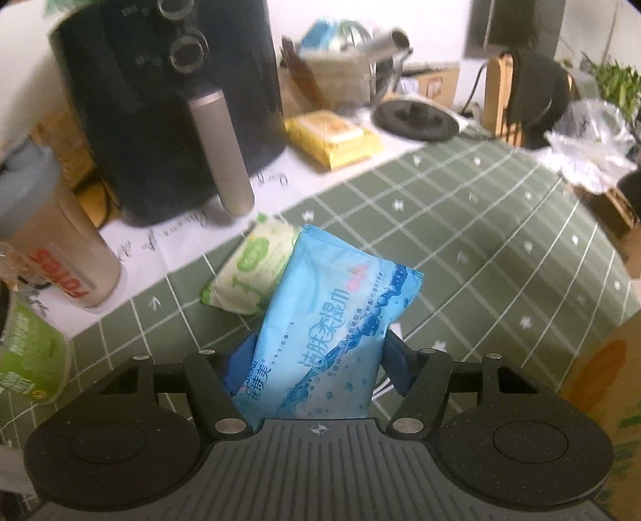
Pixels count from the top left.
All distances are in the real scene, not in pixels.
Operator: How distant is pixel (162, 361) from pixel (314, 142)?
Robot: 314 mm.
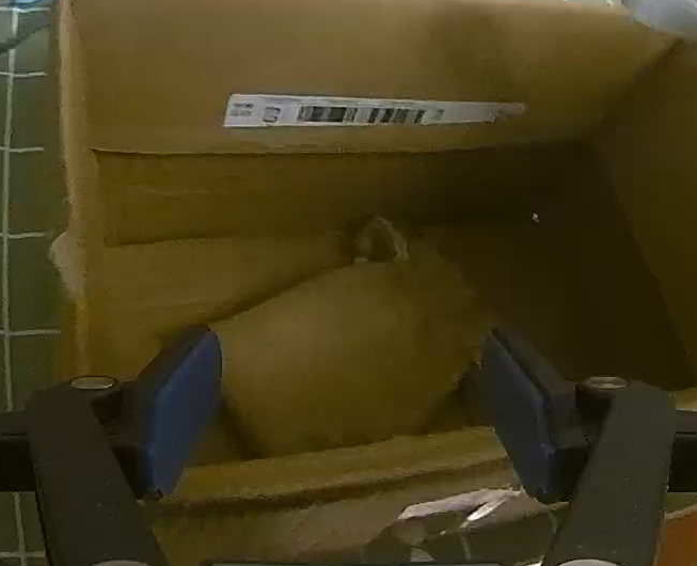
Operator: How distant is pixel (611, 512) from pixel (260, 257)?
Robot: 315 mm.
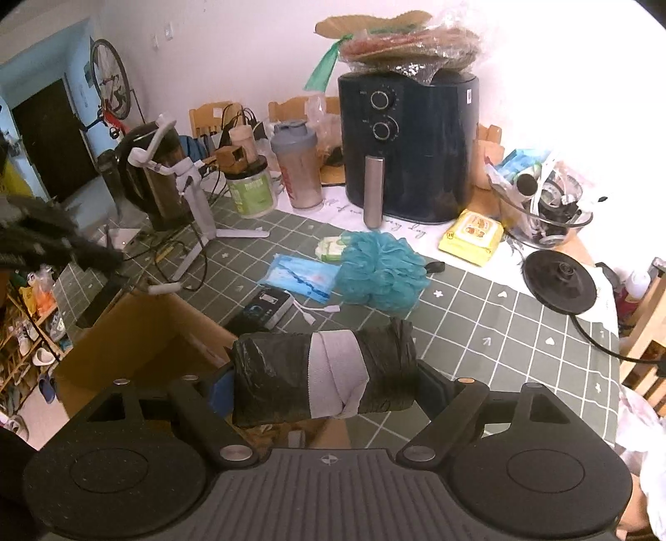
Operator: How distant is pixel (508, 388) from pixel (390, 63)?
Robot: 486 mm.
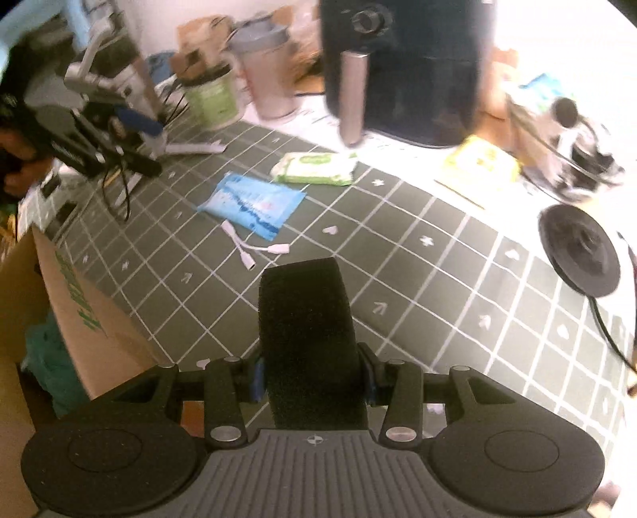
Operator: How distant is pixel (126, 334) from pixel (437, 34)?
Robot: 445 mm.
